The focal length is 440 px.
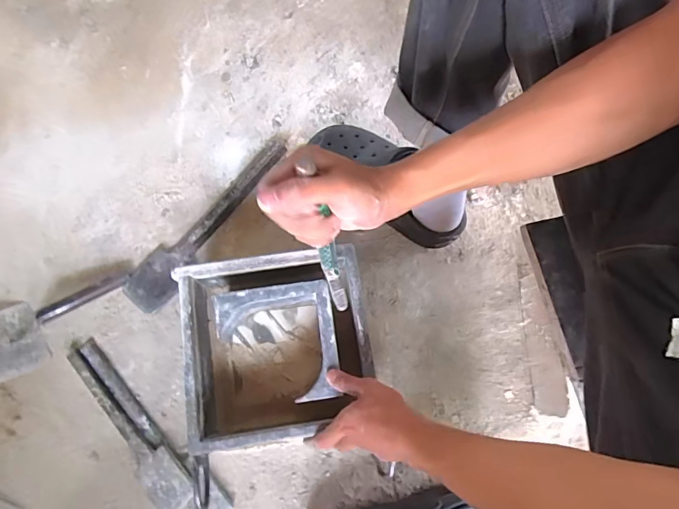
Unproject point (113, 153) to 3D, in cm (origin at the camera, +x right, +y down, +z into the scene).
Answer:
(-37.7, -16.9, 72.9)

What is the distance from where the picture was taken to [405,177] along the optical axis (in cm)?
35.2

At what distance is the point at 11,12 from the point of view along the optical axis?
815 mm

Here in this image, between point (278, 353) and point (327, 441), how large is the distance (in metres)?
0.158

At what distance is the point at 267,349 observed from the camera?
0.617 meters

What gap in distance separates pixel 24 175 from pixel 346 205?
2.191 ft

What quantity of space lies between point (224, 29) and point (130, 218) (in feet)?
1.289

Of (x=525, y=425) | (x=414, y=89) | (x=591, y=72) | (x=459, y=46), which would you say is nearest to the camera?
(x=591, y=72)

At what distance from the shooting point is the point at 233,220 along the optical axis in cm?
70.3

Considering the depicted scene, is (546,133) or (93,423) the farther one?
(93,423)

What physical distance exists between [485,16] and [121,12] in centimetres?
71.1

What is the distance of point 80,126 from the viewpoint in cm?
74.3

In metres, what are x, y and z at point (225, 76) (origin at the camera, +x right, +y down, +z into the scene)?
(-0.203, -0.316, 0.776)

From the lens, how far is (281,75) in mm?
779

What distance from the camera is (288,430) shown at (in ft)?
1.692

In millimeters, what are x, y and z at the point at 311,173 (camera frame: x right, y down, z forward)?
(-20, -59, 318)

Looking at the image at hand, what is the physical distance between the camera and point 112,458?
2.102ft

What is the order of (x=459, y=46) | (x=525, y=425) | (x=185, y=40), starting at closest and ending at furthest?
(x=459, y=46), (x=525, y=425), (x=185, y=40)

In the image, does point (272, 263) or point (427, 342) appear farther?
point (427, 342)

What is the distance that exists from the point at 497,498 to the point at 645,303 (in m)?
0.189

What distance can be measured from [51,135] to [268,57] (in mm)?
392

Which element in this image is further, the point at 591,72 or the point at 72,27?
the point at 72,27

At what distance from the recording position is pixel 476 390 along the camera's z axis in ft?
2.106
